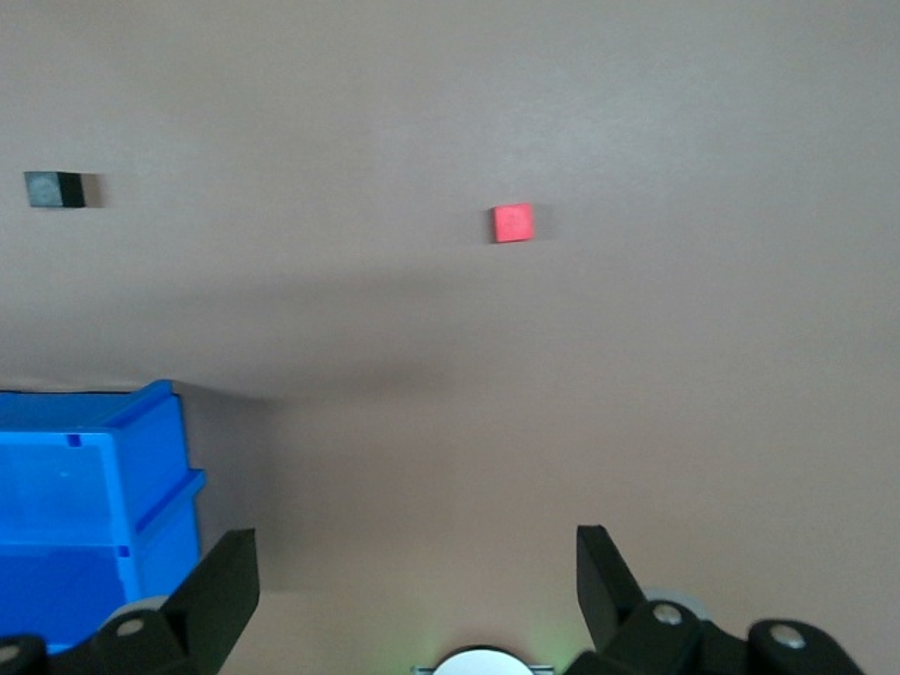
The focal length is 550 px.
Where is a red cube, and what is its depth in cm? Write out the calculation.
Location: (512, 222)
Edge pixels: (494, 225), (532, 221)
Size in pixels = √((532 - 494)² + (225 - 221)²) = 38 px
True size ≈ 3.8 cm
Distance from the camera = focal length × true size / size in pixels = 550 × 3.8 / 38 = 55.0 cm
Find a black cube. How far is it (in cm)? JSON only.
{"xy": [54, 189], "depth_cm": 55.2}
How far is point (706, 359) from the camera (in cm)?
59.4
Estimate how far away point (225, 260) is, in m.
0.595
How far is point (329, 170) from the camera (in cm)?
56.5
